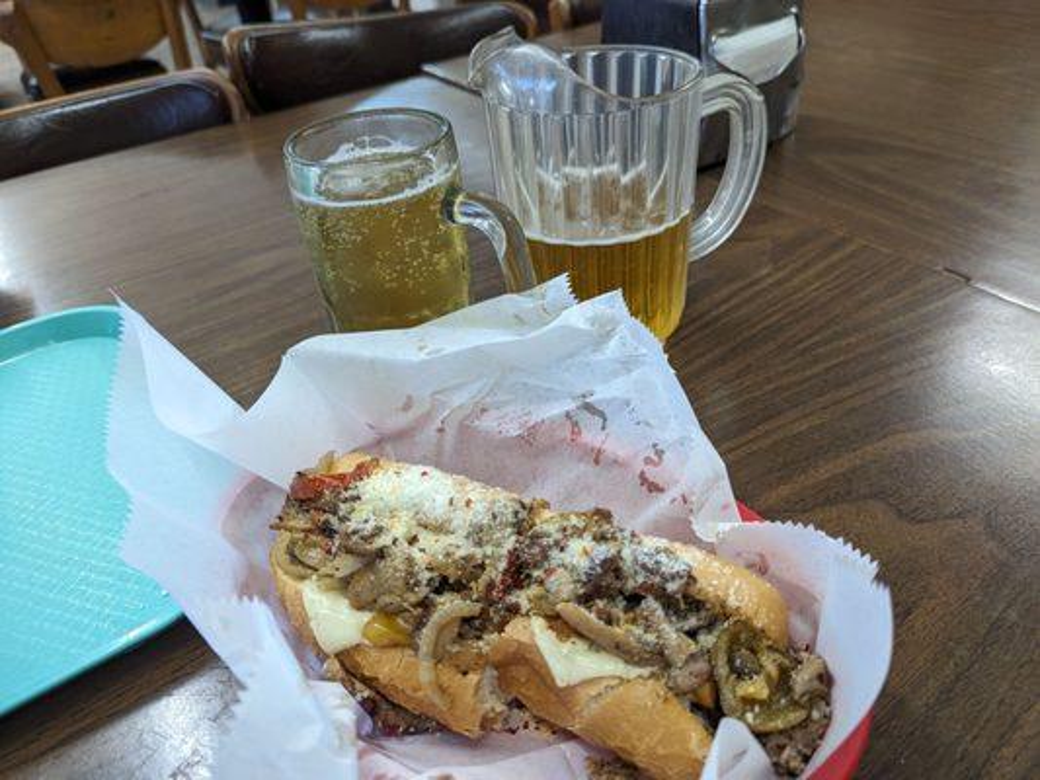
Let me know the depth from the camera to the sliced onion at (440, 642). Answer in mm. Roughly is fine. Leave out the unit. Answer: 509
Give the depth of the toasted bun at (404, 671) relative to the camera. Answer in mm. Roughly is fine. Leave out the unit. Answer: 510
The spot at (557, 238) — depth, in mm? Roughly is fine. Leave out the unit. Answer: 641
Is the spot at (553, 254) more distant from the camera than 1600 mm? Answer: No
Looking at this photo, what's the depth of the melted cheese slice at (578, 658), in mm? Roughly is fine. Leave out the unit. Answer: 494
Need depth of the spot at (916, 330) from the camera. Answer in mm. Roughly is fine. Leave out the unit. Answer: 677
